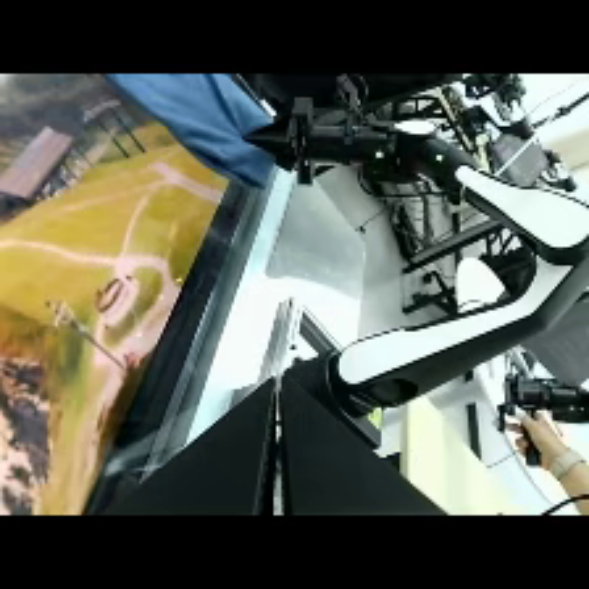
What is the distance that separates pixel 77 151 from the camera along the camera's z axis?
700mm

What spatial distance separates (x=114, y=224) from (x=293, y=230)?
39.6cm

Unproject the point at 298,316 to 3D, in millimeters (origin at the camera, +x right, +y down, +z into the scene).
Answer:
(35, 18, 924)

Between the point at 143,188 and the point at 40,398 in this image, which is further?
the point at 143,188

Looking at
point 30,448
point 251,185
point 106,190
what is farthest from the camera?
point 251,185

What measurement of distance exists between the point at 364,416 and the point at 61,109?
1.669 feet

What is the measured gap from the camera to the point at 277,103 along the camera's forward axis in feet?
5.62

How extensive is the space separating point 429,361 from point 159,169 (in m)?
0.42

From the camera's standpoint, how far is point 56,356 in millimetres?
579

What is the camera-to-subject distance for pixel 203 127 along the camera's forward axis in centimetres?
93.5

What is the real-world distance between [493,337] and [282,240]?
1.343ft

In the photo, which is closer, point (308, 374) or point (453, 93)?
point (308, 374)

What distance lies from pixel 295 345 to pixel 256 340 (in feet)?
0.22

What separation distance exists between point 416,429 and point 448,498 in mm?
126

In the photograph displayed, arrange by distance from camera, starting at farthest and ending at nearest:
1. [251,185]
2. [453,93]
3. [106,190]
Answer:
[453,93], [251,185], [106,190]

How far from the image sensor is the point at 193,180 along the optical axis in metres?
0.88

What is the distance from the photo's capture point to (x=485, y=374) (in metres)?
1.80

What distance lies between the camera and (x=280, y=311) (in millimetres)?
913

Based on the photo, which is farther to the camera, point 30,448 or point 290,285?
point 290,285

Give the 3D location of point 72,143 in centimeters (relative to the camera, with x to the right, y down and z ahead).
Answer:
(-22.3, -17.9, 69.8)

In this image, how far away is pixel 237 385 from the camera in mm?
766

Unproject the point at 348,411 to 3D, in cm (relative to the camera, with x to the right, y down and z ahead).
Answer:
(9.0, 13.0, 76.8)

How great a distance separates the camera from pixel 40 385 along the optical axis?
55.4 centimetres
